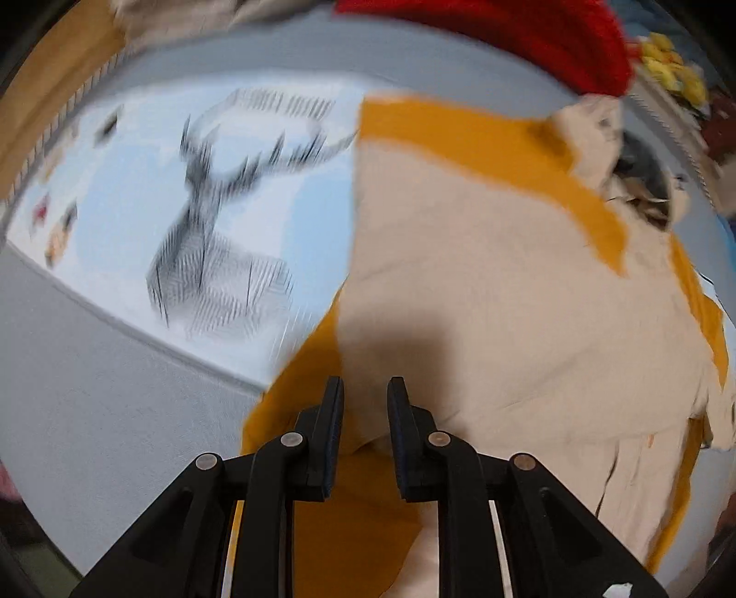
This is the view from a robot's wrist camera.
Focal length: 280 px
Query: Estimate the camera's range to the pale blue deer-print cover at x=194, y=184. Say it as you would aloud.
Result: nineteen centimetres
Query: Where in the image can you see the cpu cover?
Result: not in the image
